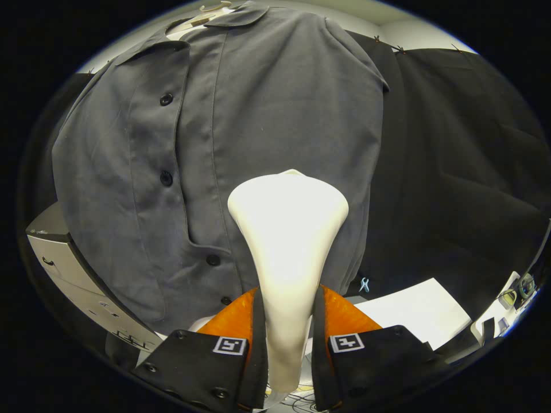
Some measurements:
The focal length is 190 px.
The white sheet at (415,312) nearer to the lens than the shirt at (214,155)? no
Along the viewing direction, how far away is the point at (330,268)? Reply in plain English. The point at (330,268) sits 203 millimeters from the camera.
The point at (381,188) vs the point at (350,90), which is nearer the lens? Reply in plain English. Checking the point at (381,188) against the point at (350,90), the one with less depth is the point at (350,90).
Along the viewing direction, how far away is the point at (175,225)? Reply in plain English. The point at (175,225) lies at roughly 185 millimeters from the camera.
